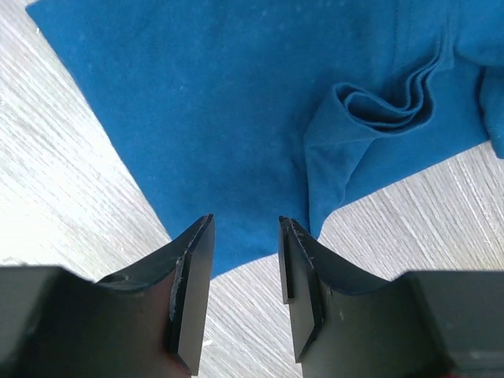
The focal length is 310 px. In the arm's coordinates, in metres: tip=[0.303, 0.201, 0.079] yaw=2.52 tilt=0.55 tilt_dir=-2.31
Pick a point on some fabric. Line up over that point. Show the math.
Fabric: at (247, 112)
Spot straight below the gripper: (243, 196)
Gap right in the image ≈ 0.002 m
Gap up in the image ≈ 0.049 m
Image right, in the arm's axes = (cos(yaw), sin(yaw)) = (cos(2.52), sin(2.52)) = (-0.813, 0.582)
Image up, in the arm's axes = (-sin(yaw), cos(yaw)) = (-0.582, -0.813)
Move = gap right · image right + gap up · image up = 0.002 · (-0.813, 0.582) + 0.049 · (-0.582, -0.813) = (-0.030, -0.039) m
Target = tip + move = (0.303, 0.201) + (-0.030, -0.039) = (0.273, 0.162) m
Distance to move = √((-0.030)² + (-0.039)²) = 0.049 m
Lined up before the move (within 0.02 m)? 0.049 ≥ 0.02, so no
